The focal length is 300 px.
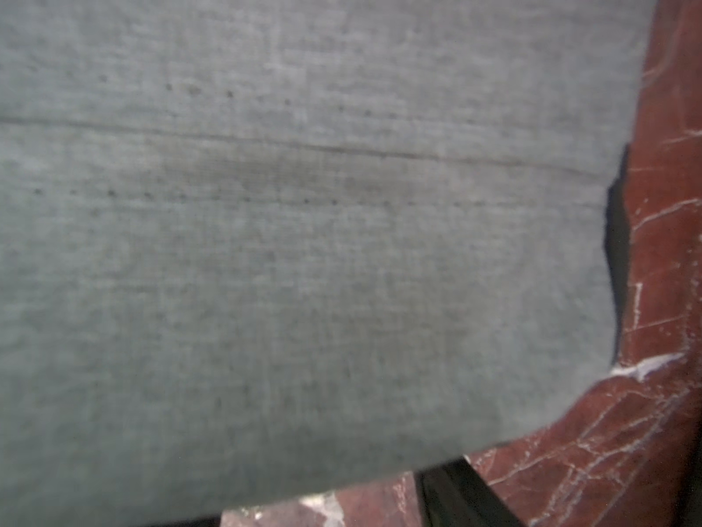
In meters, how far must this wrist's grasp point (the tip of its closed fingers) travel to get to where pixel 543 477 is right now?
0.107

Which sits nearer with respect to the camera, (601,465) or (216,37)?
(216,37)

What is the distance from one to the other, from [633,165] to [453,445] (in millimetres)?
106

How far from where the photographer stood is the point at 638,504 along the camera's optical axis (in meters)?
0.155

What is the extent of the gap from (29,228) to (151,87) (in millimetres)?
36

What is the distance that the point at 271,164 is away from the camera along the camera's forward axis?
6.6cm

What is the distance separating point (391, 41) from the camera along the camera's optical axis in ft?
0.230

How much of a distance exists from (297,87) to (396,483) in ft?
0.439

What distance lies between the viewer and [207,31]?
2.30 inches

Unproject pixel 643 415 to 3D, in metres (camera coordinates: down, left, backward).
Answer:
(0.061, -0.125, -0.143)

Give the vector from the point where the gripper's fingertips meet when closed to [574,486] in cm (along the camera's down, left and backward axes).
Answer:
(4.2, -10.7, -4.8)

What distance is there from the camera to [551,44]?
0.085 meters

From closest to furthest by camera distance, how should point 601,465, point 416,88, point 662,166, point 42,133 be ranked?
point 42,133 < point 416,88 < point 662,166 < point 601,465

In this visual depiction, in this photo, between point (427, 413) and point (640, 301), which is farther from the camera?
point (640, 301)

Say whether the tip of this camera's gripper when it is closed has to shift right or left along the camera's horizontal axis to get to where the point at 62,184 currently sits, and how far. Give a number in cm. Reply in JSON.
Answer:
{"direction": "left", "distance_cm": 4.9}

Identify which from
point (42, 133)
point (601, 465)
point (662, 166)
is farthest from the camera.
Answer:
point (601, 465)

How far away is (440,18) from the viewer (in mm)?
72

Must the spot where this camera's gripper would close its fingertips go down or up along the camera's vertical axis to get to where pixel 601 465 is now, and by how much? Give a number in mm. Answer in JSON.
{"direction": "down", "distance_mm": 33}

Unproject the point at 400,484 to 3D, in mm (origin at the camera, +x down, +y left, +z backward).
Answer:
(82, -19, -121)

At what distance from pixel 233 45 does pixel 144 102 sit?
0.022m

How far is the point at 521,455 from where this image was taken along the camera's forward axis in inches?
5.19

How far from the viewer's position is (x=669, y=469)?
155 millimetres

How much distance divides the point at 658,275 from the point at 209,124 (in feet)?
0.541

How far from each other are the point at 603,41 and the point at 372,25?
0.072 m

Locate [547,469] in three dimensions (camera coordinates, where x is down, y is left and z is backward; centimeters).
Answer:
(8.2, -8.3, -13.7)

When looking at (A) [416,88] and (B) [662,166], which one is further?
(B) [662,166]

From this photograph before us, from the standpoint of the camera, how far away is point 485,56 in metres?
0.079
